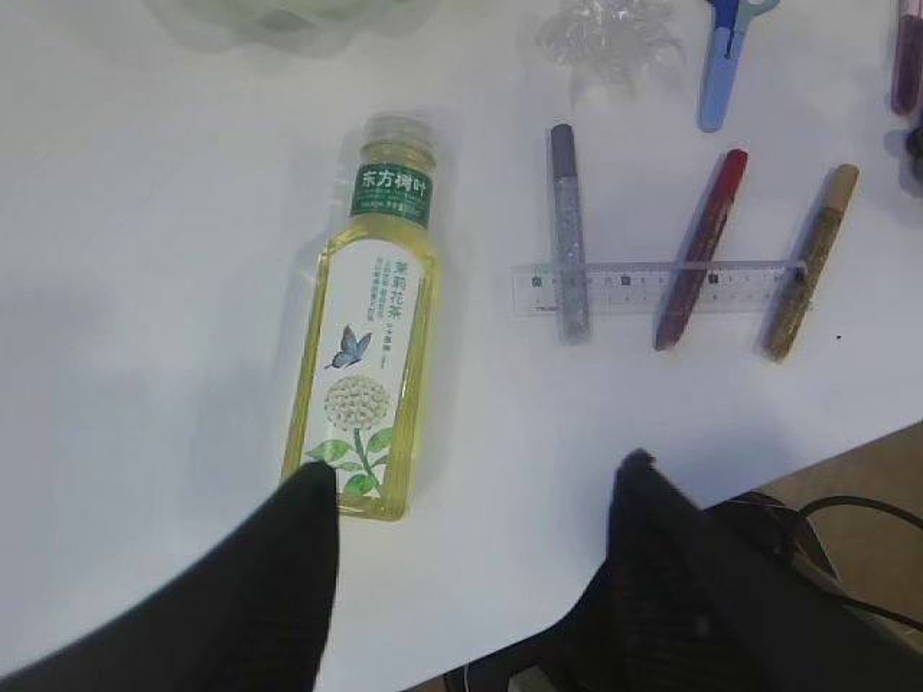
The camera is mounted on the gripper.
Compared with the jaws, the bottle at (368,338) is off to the left.
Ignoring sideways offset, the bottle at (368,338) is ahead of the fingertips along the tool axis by 19.9 centimetres.
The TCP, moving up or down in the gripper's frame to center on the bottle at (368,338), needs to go 5.0 centimetres down.
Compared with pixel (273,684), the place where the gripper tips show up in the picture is higher.
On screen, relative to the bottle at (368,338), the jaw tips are lower.
